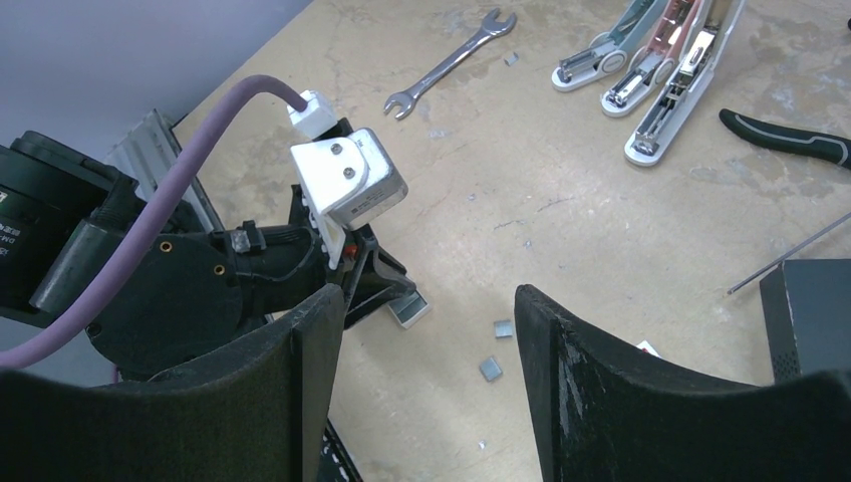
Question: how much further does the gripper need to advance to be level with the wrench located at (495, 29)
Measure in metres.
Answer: 0.393 m

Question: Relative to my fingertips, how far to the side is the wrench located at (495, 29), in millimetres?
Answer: right by 68 mm

